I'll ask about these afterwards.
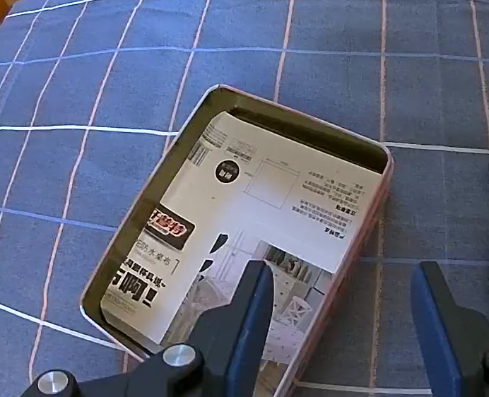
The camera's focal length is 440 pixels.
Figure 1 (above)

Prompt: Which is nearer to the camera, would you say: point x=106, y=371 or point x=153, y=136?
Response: Point x=106, y=371

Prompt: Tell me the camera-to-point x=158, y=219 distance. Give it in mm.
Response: Approximately 334 mm

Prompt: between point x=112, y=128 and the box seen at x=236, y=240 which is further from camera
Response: Point x=112, y=128

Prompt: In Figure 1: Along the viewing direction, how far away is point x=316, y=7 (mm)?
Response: Approximately 384 mm

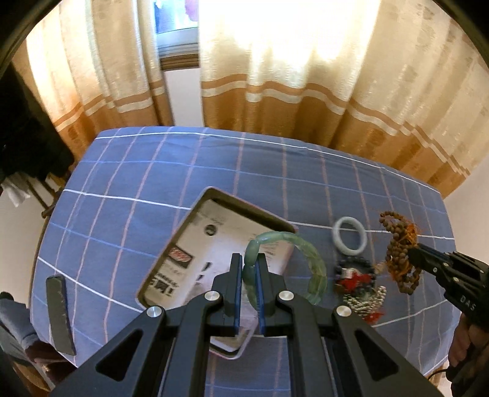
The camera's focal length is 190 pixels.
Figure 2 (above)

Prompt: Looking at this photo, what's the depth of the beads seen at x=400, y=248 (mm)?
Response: Approximately 151 mm

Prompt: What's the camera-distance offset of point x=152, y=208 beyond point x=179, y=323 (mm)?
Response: Approximately 237 mm

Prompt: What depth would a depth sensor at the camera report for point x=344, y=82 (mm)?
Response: Approximately 472 mm

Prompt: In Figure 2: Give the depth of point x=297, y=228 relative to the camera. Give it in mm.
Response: Approximately 305 mm

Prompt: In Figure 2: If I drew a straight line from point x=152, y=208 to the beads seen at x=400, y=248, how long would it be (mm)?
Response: Approximately 366 mm

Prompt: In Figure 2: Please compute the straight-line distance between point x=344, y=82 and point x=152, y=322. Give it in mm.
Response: Approximately 741 mm

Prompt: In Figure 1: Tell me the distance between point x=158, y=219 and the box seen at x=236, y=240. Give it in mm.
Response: Approximately 63 mm

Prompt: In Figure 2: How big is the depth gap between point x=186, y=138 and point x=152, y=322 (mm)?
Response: Approximately 321 mm

